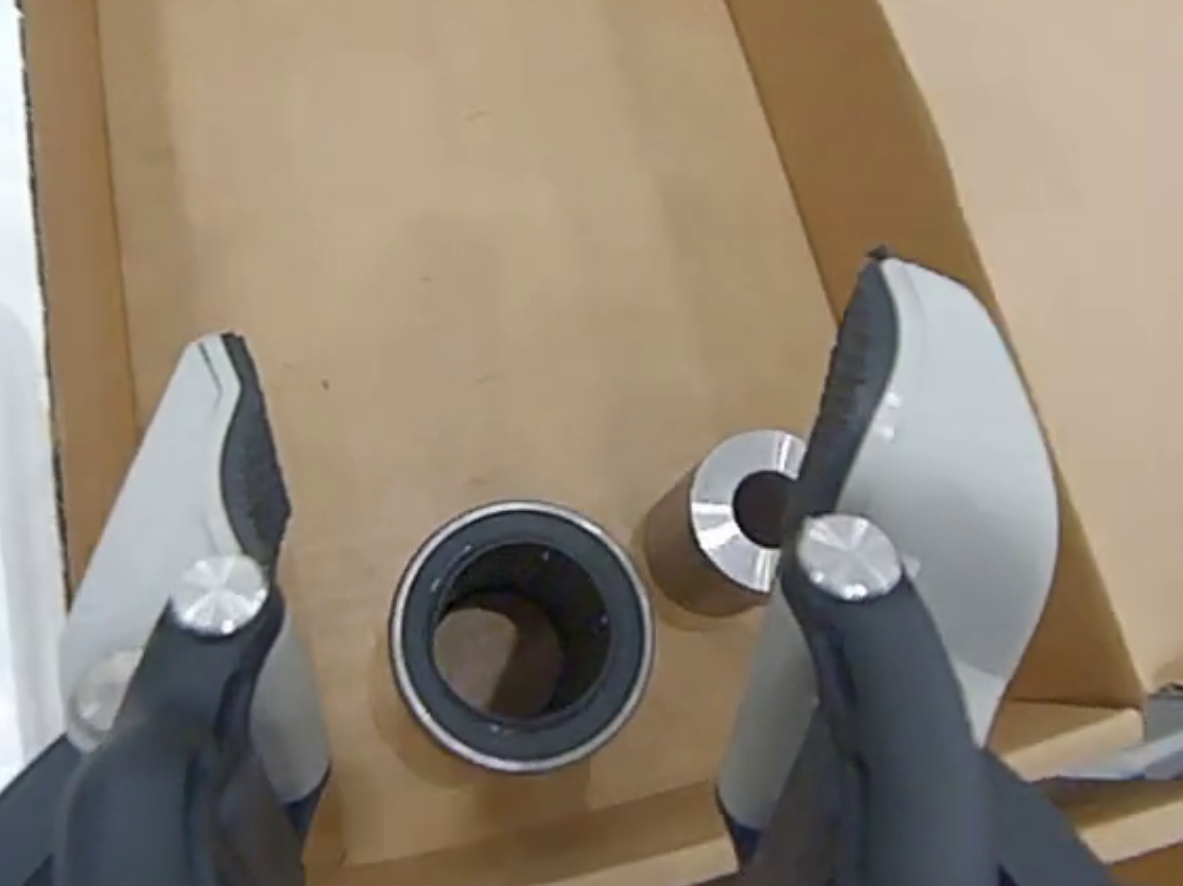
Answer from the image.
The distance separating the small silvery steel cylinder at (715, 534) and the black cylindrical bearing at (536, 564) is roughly 42 millimeters.
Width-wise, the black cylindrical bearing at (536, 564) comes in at 51 millimeters.
